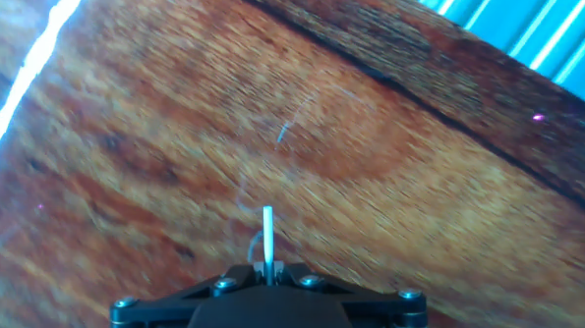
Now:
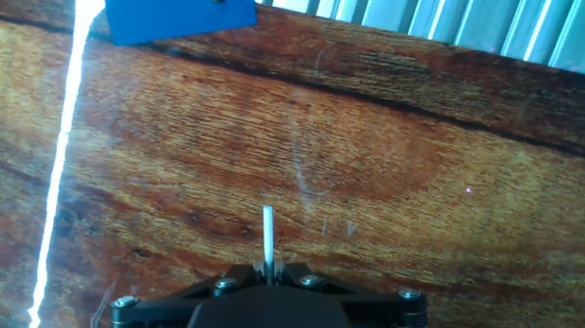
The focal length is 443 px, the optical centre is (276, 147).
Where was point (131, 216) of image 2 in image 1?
[37, 119]
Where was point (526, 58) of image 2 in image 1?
[534, 67]
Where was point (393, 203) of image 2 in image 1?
[343, 187]
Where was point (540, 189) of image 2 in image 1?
[502, 214]
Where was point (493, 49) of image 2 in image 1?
[502, 46]
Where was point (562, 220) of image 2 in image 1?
[514, 254]
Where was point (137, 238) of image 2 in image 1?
[36, 147]
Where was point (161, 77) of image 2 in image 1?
out of view
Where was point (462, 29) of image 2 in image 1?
[477, 16]
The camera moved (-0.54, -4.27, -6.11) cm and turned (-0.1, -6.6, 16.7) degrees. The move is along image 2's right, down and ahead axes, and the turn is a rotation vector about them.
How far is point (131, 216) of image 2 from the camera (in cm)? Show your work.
In image 1: (37, 119)
Lens distortion: small
Without the rotation = (37, 119) rotated by (0.1, 6.6, -16.7) degrees = (100, 179)
Shift in y = 179 − 216 = -37 px
Pixels from centre = 179 − 147 = 32 px
Depth = (focal length × move down − pixels from centre × move ahead) / shift = (443 × (-4.27) − 32 × (-6.11)) / (-37) = (-1891.61 − (-195.52)) / (-37) = -1696.09 / (-37) = 45.8 cm
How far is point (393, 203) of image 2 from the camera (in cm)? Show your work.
In image 1: (343, 187)
Lens distortion: small
Without the rotation = (343, 187) rotated by (0.1, 6.6, -16.7) degrees = (405, 158)
Shift in y = 158 − 203 = -45 px
Pixels from centre = 158 − 147 = 11 px
Depth = (focal length × move down − pixels from centre × move ahead) / shift = (443 × (-4.27) − 11 × (-6.11)) / (-45) = (-1891.61 − (-67.21)) / (-45) = -1824.4 / (-45) = 40.5 cm
